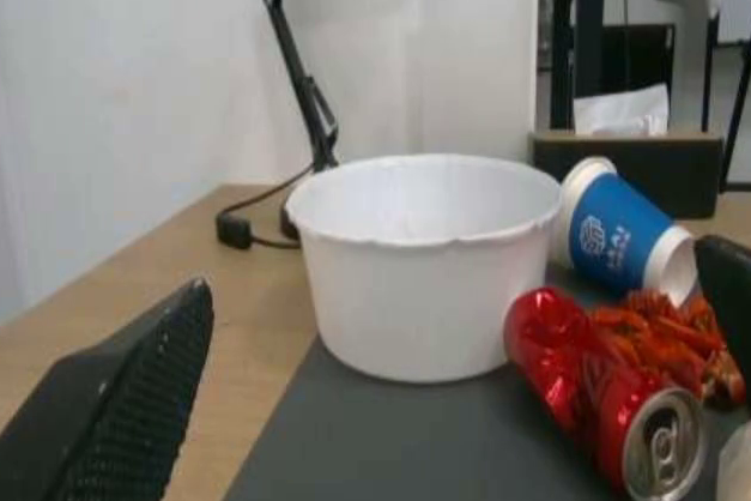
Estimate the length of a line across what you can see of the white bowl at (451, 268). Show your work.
Physical span ~ 17.6 cm
Opposite edges: (307, 268), (544, 268)
Span in pixels = 544 - 307 = 237 px
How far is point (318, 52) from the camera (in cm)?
87.5
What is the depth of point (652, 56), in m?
2.636
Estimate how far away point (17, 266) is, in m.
1.058
